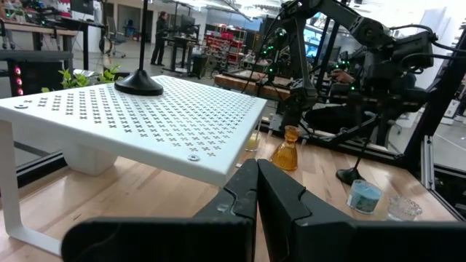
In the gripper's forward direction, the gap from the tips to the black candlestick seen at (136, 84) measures 9.2in.
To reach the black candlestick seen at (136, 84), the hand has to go left.
